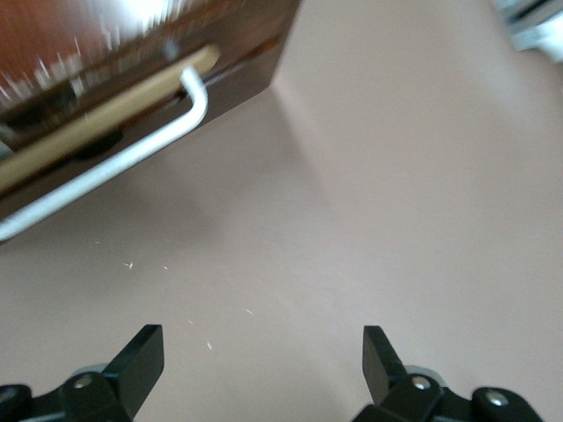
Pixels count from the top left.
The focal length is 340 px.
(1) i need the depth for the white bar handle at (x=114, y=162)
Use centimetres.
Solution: Around 20.8 cm
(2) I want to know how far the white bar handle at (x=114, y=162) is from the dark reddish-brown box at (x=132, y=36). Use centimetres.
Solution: Around 7.7 cm
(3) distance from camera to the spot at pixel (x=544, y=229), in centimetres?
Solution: Around 44.3 cm
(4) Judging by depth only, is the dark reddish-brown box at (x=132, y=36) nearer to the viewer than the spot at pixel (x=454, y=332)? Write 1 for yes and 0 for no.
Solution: 1
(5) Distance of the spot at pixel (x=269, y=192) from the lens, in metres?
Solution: Around 0.383 m
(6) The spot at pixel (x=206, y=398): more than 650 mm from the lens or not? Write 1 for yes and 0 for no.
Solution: 0
